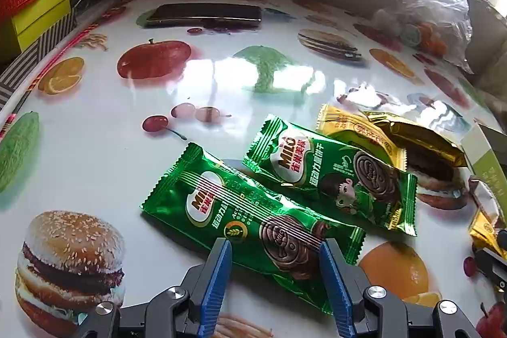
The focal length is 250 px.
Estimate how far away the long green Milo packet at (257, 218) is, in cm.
13.8
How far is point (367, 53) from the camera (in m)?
0.308
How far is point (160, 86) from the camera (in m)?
0.194
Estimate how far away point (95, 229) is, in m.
0.121
